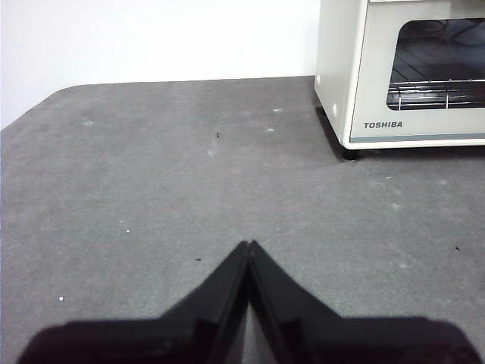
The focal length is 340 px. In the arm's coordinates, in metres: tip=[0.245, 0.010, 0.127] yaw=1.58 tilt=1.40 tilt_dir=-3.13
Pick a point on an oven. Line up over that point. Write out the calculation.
Oven: pixel (386, 90)
Going straight down, the gripper lands: below the picture
Error right in the picture ~ 0.142 m
Error up in the picture ~ 0.268 m
Picture right, in the arm's axes = (cos(yaw), sin(yaw)) = (cos(1.58), sin(1.58)) = (-0.009, 1.000)
Picture up, in the arm's axes = (-sin(yaw), cos(yaw)) = (-1.000, -0.009)
Move = error right * picture right + error up * picture up = 0.142 * (-0.009, 1.000) + 0.268 * (-1.000, -0.009) = (-0.269, 0.140) m
Goal = tip + move = (0.245, 0.010) + (-0.269, 0.140) = (-0.024, 0.150) m
Distance to move = sqrt((-0.269)**2 + 0.140**2) = 0.303 m
Already lined up (within 0.02 m)? 0.303 >= 0.02, so no
